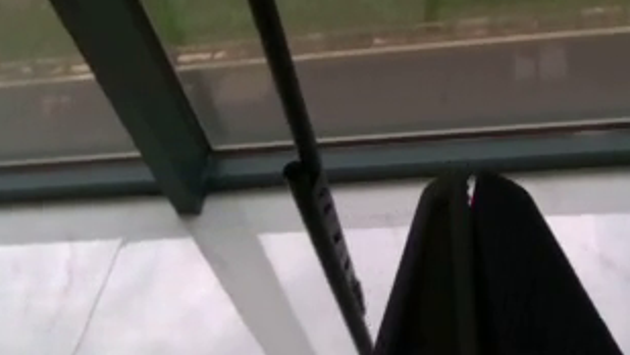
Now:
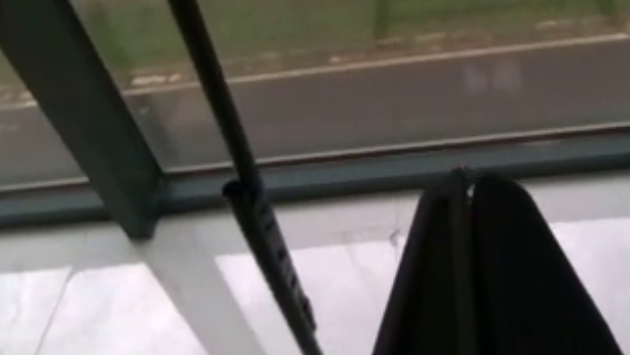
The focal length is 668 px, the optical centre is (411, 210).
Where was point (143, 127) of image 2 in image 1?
[194, 104]
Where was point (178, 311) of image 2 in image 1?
[221, 286]
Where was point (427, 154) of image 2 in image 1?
[472, 139]
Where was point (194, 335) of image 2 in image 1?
[236, 311]
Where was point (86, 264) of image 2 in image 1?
[136, 236]
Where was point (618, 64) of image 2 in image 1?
out of view
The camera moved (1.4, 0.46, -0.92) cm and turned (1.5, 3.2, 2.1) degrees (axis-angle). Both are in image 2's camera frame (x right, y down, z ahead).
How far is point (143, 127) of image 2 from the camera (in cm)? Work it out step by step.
In image 1: (194, 104)
Lens distortion: small
With the camera's turn undone = (194, 104) rotated by (-1.5, -3.2, -2.1) degrees = (149, 129)
Disparity in x = 149 − 143 = 6 px, too small to triangulate
Estimated depth ≈ 152.0 cm
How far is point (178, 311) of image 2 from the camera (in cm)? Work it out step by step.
In image 1: (221, 286)
Lens distortion: small
With the camera's turn undone = (221, 286) rotated by (-1.5, -3.2, -2.1) degrees = (183, 313)
Disparity in x = 183 − 178 = 5 px, too small to triangulate
Estimated depth ≈ 140.9 cm
